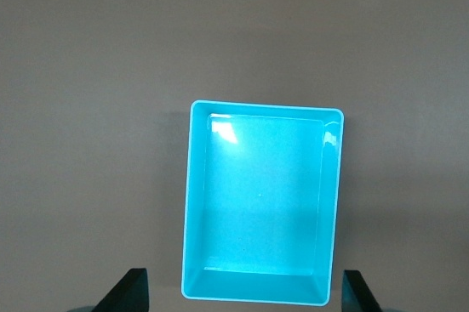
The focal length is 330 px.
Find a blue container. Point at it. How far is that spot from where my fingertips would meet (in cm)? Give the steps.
Where the fingertips would meet: at (245, 288), depth ≈ 16.4 cm
Blue container: at (264, 162), depth ≈ 62.7 cm
Forward = object depth − fingertip depth = 62.7 − 16.4 = 46.3 cm
Right of the fingertips ≈ 0.8 cm
Down from the fingertips ≈ -6.5 cm
Distance = √(forward² + right² + down²) = √(46.3² + 0.8² + (-6.5)²) = 46.8 cm
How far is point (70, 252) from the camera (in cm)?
62.8
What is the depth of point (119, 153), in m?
0.620
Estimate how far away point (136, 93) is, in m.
0.614
